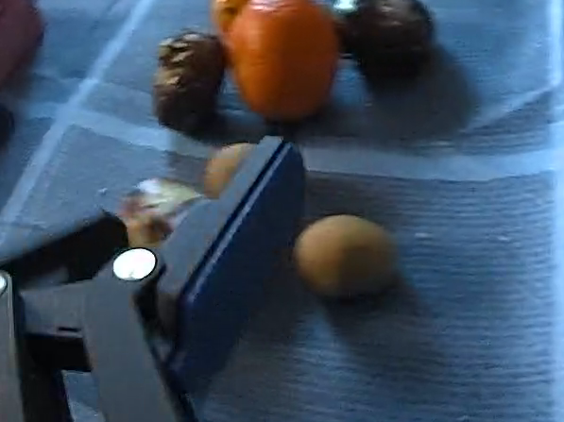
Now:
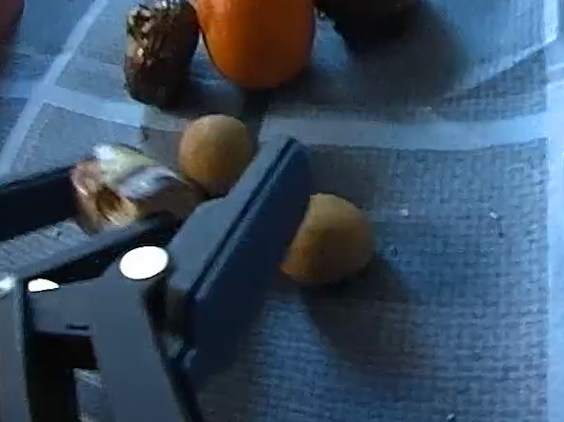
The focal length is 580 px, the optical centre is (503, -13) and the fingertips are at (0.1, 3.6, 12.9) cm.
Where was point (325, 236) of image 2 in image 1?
[349, 254]
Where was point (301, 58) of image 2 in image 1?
[325, 93]
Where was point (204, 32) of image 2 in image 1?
[234, 66]
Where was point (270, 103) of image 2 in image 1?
[295, 133]
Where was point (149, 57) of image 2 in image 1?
[182, 86]
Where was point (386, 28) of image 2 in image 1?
[404, 69]
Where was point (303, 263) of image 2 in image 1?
[329, 279]
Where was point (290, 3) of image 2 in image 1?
[318, 42]
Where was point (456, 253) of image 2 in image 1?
[469, 272]
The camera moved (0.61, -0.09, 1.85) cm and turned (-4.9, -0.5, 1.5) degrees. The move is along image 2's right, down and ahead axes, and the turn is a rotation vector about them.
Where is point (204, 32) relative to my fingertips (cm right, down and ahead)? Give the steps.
Same point in image 1: (234, 66)
Lens distortion: too large to triangulate
Estimated depth ≈ 17.6 cm
Right of the camera ≈ -10.1 cm
Down from the camera ≈ 1.5 cm
From the fingertips = (right, down, depth) − fingertips = (-10.1, 1.5, 17.6) − (0.1, 3.6, 12.9) = (-10.2, -2.1, 4.7) cm
Would closing now pinch that exact spot? no
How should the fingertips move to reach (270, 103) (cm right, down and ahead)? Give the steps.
Same point in image 1: (295, 133)
Lens distortion: large, but it has little effect on this depth
With the camera's turn undone = (295, 133) rotated by (4.9, 0.5, -1.5) degrees = (308, 86)
Shift in x = 308 − 270 = 38 px
Pixels from centre = 308 − 503 = -195 px
Depth = (focal length × move right − pixels from centre × move ahead) ÷ shift = (580 × 0.61 − (-195) × 1.85) ÷ 38 = (353.8 − (-360.75)) ÷ 38 = 714.55 ÷ 38 = 18.8 cm
Right of the camera ≈ -8.1 cm
Down from the camera ≈ 4.1 cm
From the fingertips = (right, down, depth) − fingertips = (-8.1, 4.1, 18.8) − (0.1, 3.6, 12.9) = (-8.2, 0.5, 5.9) cm
Would closing now pinch that exact spot? no
